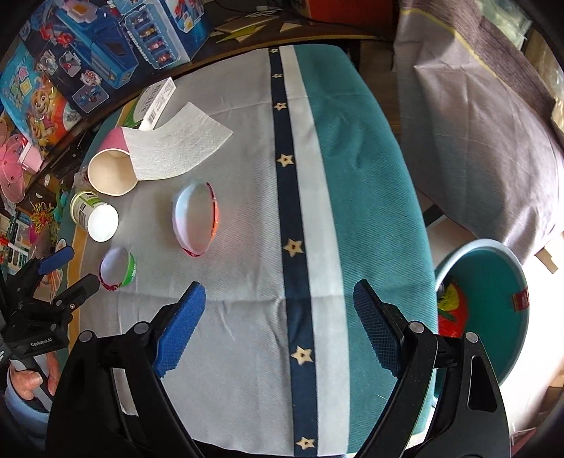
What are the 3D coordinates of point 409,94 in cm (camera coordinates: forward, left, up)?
(30.5, -25.4, 25.8)

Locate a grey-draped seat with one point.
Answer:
[476,141]

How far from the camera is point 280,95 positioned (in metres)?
0.250

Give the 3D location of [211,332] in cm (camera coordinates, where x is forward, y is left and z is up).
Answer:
(16.4, 5.8, -9.0)

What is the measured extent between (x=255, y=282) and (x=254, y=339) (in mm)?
48

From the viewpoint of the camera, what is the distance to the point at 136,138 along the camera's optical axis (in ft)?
0.748

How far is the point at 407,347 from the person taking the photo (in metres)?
0.062

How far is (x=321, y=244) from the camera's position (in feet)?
0.570

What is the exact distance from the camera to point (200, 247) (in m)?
0.179

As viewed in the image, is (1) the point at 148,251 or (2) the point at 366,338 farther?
(1) the point at 148,251

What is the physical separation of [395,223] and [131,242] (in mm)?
281

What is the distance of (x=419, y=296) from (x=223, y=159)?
23.4 centimetres

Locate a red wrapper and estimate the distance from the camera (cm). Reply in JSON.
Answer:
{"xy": [451, 310], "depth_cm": 23.7}

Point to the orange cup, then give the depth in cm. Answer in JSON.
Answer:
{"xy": [196, 218], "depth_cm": 19.5}

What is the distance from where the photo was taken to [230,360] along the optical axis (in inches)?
6.01

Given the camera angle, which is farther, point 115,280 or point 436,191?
point 436,191

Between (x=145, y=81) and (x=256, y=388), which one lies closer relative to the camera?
(x=256, y=388)

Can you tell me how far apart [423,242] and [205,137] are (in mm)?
267

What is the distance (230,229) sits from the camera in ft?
0.638

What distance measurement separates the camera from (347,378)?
0.132m

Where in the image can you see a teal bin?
(494,282)
